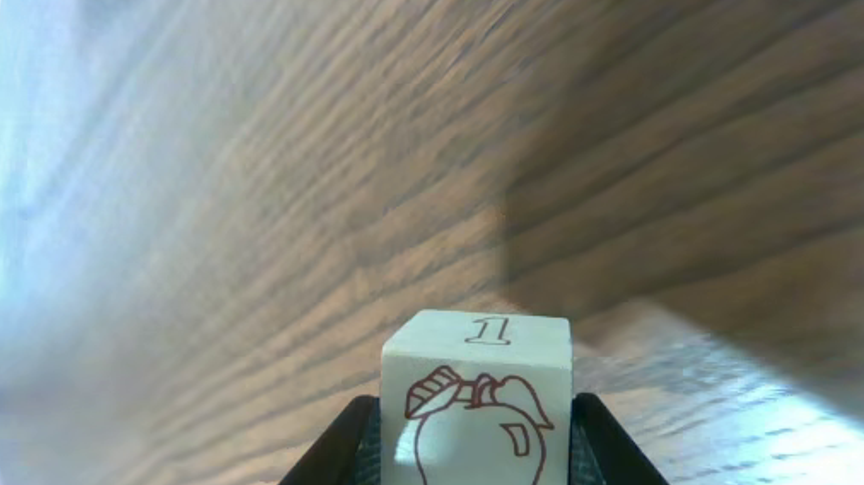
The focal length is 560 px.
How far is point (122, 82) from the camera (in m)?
0.25
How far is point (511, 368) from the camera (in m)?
0.08
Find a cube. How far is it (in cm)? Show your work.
Pixel: (473, 364)
Opposite edges: (381, 421), (569, 421)
Span in pixels = 569 - 381 = 188 px
Real span: about 2.9 cm
Depth = focal length * real span / span in pixels = 560 * 2.9 / 188 = 8.6 cm
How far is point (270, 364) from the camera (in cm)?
21.4
